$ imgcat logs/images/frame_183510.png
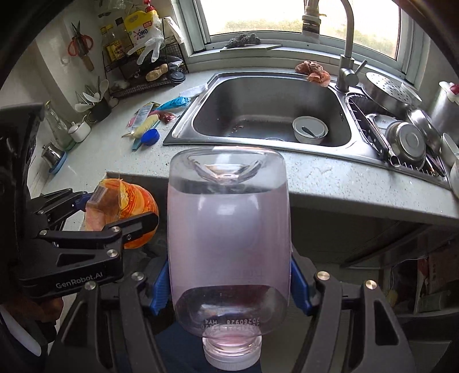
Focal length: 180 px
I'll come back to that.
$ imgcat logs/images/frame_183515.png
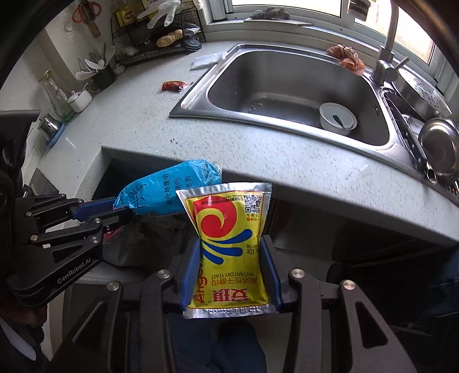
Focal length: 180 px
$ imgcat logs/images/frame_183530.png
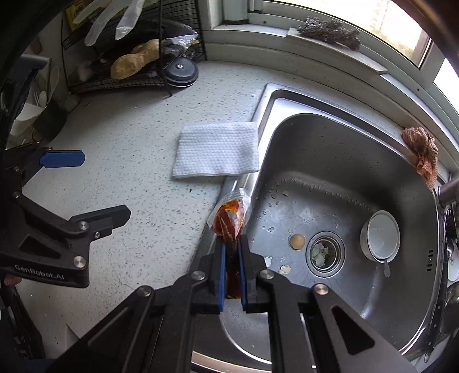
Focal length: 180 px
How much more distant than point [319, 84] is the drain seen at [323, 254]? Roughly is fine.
3 in

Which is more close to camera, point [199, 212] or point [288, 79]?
point [199, 212]

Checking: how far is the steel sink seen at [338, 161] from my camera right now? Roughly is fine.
12 in

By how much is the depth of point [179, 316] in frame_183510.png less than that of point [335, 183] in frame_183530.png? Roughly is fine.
11 in

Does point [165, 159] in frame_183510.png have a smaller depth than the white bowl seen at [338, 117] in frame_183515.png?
yes

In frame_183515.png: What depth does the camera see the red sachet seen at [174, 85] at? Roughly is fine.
13 in

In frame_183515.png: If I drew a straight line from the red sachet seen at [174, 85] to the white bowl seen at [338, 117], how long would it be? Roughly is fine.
18 in

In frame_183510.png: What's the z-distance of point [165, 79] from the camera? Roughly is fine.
21 in

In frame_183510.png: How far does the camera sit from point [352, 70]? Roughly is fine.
12 in

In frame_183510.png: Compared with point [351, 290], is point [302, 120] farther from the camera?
yes

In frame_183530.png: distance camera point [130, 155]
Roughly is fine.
8 in

